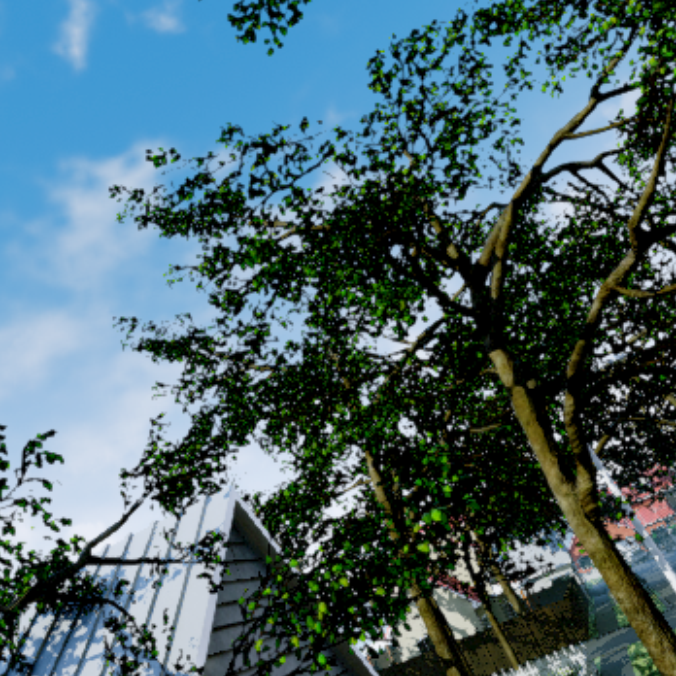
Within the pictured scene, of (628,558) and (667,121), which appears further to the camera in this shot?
(628,558)

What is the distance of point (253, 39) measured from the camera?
8.44 m

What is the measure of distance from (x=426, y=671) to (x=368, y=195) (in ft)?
130

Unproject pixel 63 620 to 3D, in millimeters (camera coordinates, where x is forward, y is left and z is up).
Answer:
(8653, 3865, -3837)

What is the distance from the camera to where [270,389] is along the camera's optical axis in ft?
56.7

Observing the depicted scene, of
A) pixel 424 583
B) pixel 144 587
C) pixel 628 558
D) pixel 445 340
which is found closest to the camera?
pixel 424 583

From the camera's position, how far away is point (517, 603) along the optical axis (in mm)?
43635

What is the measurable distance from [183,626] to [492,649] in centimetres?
3921

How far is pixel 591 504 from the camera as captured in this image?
1125 centimetres

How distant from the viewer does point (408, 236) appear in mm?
11613

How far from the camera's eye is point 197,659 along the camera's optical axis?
674cm

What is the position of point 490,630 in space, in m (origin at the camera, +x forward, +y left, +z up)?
(42.26, -8.58, -17.18)

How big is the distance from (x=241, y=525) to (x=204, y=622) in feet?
7.80

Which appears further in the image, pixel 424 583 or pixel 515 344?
pixel 515 344

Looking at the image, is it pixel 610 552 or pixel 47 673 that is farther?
pixel 610 552

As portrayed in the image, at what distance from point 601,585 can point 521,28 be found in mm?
73755

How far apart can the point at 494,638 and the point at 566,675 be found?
12594 mm

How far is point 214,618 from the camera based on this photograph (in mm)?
7930

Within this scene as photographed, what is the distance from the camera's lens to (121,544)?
9588mm

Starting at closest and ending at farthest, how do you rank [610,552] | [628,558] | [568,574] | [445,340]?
[610,552] → [445,340] → [568,574] → [628,558]

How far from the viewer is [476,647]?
139ft

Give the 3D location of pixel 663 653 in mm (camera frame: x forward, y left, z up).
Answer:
(10682, -4578, -4472)

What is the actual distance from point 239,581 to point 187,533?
0.96 meters
